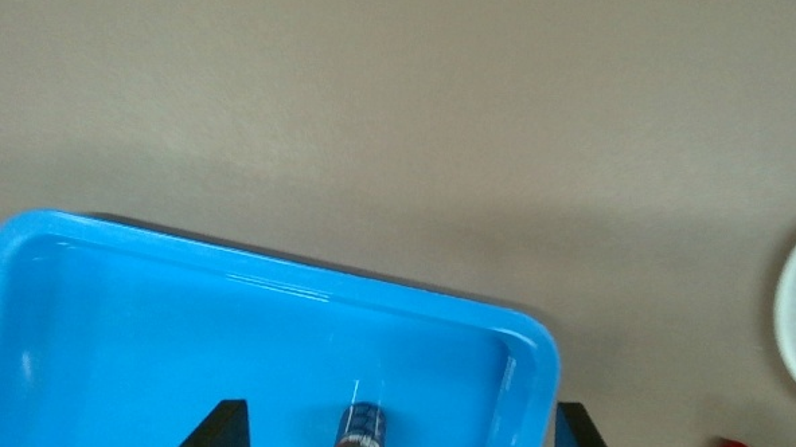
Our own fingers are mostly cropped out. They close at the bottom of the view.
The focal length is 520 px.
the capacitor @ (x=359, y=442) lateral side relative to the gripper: left
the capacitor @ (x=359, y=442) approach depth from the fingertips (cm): 11.6
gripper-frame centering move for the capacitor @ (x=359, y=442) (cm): 3.1 to the left, 6.3 down
